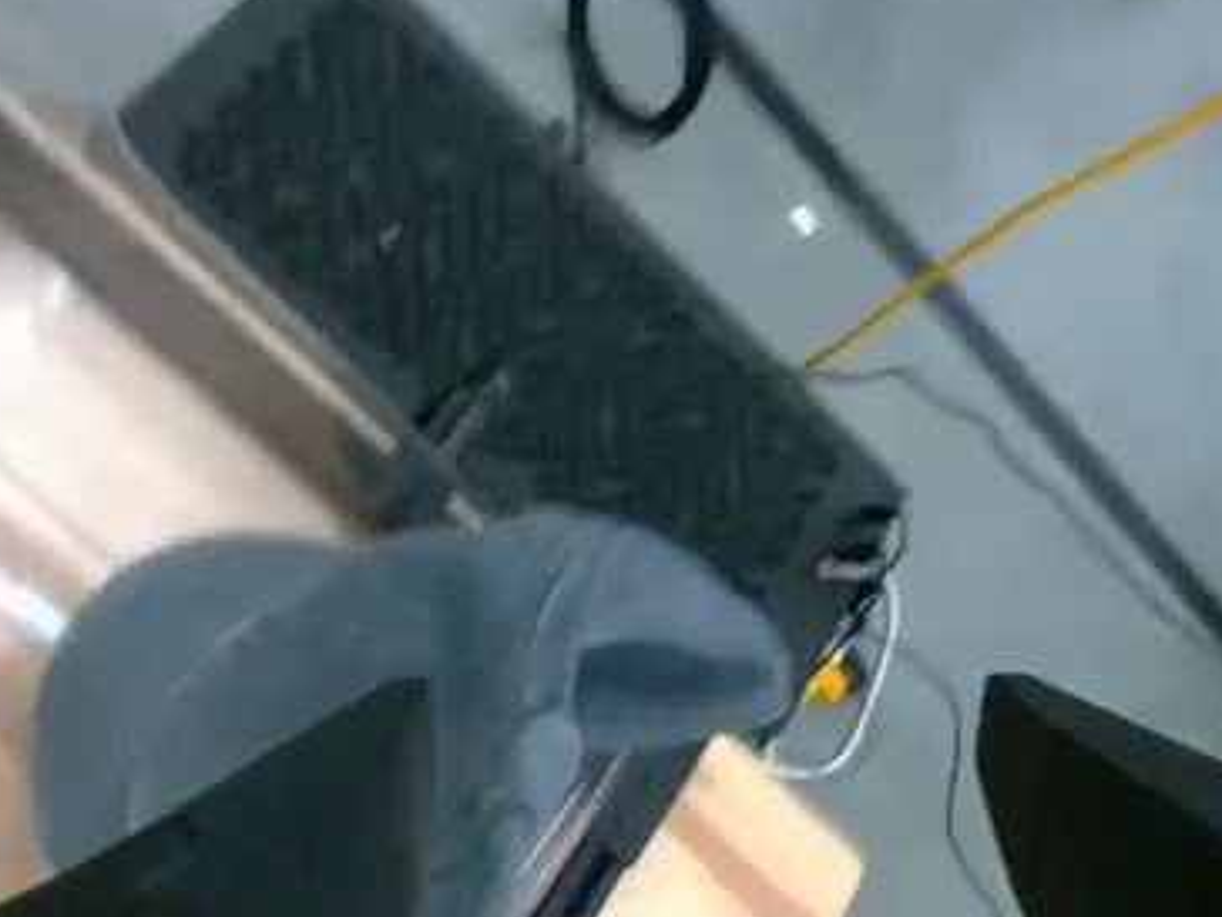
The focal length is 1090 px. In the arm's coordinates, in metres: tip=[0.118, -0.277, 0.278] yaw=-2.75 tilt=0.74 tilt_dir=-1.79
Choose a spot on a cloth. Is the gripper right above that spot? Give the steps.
Cloth: pixel (585, 646)
Going straight down, the gripper lands at: (232, 763)
Offset right in the picture ≈ 0.027 m
Offset up in the picture ≈ 0.018 m
Picture right, in the arm's axes = (cos(yaw), sin(yaw)) = (cos(-2.75), sin(-2.75)) = (-0.924, -0.382)
Picture up, in the arm's axes = (-sin(yaw), cos(yaw)) = (0.382, -0.924)
Move = offset right × picture right + offset up × picture up = 0.027 × (-0.924, -0.382) + 0.018 × (0.382, -0.924) = (-0.018, -0.027) m
Target = tip + move = (0.118, -0.277) + (-0.018, -0.027) = (0.100, -0.304) m
Distance to move = √((-0.018)² + (-0.027)²) = 0.032 m
Lined up (within 0.02 m)? 0.032 ≥ 0.02, so no
